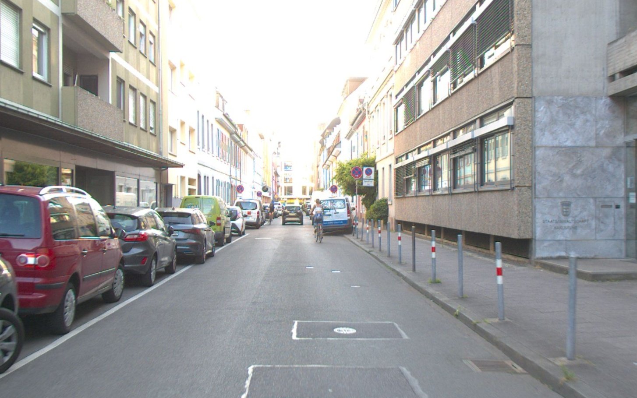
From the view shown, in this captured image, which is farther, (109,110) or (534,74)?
(109,110)

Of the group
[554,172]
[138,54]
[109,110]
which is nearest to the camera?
[554,172]

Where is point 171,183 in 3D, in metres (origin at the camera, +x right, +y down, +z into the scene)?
(-7.00, -0.69, 33.72)

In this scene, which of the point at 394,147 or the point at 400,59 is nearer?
the point at 400,59

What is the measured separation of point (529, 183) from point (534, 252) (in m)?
1.50

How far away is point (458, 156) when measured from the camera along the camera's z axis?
21.6m

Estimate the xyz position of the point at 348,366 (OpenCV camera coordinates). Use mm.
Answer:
(290, 1575, 6958)

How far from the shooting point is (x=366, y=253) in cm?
2267

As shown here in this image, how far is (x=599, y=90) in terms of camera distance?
52.5 ft

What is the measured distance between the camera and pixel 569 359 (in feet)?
22.2

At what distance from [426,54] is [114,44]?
11747 millimetres

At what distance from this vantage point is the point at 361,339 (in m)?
8.39

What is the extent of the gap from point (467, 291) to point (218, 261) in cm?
953

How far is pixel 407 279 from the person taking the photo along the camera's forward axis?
15.1m

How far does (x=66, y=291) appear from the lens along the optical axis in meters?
8.49

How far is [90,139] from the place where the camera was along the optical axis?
728 inches

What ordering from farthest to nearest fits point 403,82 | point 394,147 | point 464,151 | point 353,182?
1. point 353,182
2. point 394,147
3. point 403,82
4. point 464,151

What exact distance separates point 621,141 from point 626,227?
185 cm

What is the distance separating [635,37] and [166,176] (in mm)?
23440

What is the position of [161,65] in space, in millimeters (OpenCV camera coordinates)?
(-7340, -5931, 33144)

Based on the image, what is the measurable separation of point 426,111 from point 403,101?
585 centimetres

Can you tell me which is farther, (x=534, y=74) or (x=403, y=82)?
(x=403, y=82)

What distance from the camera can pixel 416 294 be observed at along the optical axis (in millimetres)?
12753
